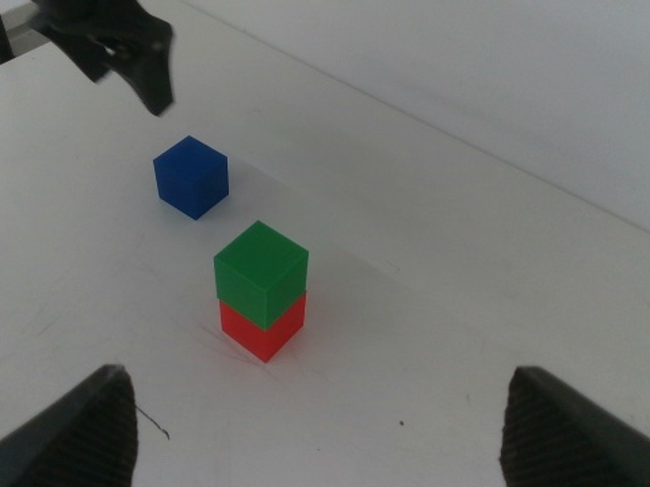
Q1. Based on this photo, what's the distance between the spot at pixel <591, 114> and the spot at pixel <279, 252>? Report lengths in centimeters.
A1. 36.9 centimeters.

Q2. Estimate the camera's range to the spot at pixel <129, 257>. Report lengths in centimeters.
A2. 55.7 centimeters.

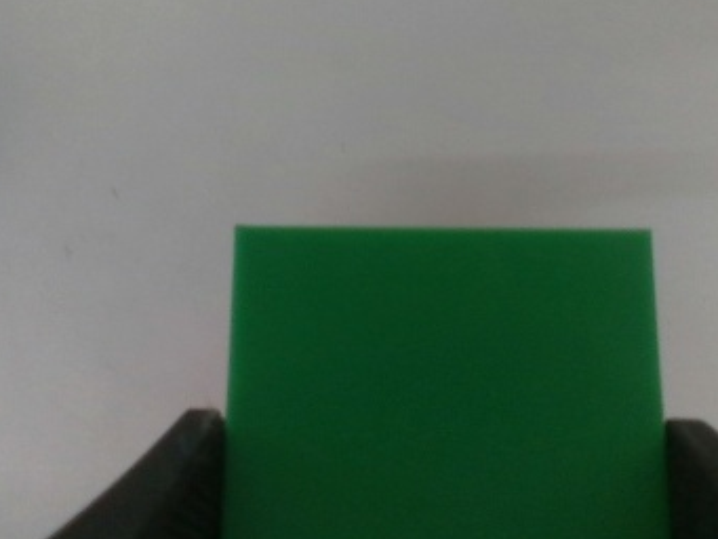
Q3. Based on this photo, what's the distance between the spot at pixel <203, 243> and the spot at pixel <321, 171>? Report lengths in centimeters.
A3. 3.7 centimeters.

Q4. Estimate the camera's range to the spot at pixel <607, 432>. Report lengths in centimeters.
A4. 11.7 centimeters.

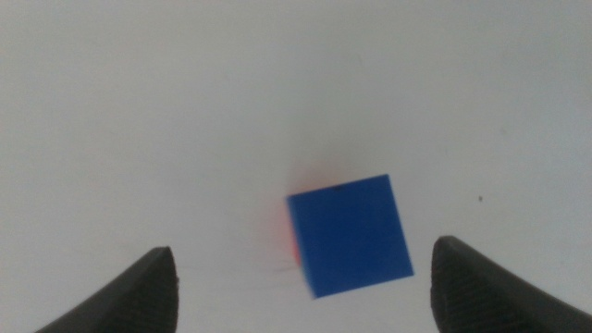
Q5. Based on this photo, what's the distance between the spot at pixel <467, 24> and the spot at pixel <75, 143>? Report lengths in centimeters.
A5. 34.0 centimeters.

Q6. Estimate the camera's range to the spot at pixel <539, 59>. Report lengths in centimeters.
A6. 36.3 centimeters.

